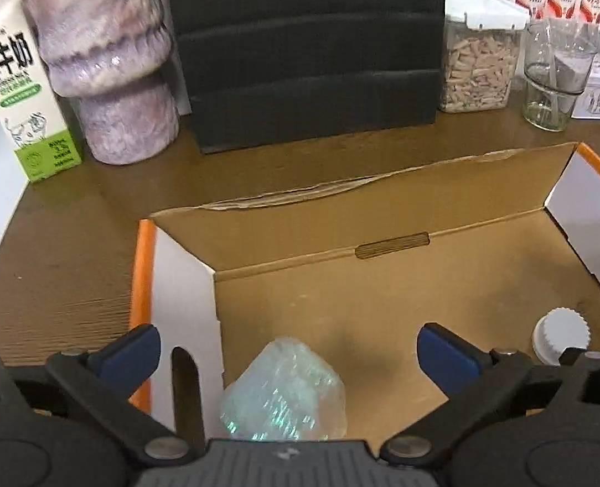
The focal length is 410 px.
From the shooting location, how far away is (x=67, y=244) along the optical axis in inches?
13.52

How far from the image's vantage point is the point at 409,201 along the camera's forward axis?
0.932 feet

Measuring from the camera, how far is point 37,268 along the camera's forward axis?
1.067ft

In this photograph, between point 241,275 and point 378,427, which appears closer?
point 378,427

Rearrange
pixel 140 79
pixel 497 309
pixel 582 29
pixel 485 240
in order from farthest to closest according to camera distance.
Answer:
pixel 582 29
pixel 140 79
pixel 485 240
pixel 497 309

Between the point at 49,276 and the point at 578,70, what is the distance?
609 millimetres

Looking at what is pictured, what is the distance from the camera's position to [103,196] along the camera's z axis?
0.386m

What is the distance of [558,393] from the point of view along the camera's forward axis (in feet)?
0.235

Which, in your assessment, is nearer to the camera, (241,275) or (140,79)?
(241,275)

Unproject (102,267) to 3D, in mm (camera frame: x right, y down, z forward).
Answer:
(-166, 22, 321)

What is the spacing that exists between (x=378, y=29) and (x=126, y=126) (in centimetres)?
26.9

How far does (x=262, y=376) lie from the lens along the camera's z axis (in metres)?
0.197

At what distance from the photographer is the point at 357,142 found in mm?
415

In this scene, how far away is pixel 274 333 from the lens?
0.266 metres

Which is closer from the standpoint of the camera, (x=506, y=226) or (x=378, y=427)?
(x=378, y=427)

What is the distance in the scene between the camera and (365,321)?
0.879 feet

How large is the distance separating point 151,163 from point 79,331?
0.679 feet

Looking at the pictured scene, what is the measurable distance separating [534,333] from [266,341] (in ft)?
0.589

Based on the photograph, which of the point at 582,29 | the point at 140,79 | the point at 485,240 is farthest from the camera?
the point at 582,29

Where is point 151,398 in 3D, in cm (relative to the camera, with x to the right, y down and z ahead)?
(-6.7, 7.2, 17.2)

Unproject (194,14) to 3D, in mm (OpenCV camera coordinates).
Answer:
(-94, -204, 319)

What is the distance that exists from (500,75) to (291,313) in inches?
14.15

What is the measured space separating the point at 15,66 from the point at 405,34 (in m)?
0.398
